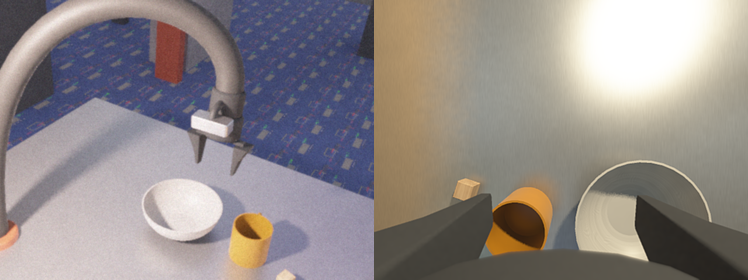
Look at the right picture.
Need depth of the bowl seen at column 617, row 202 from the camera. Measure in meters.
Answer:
Around 0.372 meters.
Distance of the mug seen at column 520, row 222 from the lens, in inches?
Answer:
Approximately 14.9 inches.
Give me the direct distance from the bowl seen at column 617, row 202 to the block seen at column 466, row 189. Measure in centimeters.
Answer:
Straight line: 26.0 centimeters.
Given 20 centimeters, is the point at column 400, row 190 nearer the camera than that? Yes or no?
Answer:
no
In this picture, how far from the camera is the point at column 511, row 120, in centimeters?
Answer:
38.7 centimeters from the camera.
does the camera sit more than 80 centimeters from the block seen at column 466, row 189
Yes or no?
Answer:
no
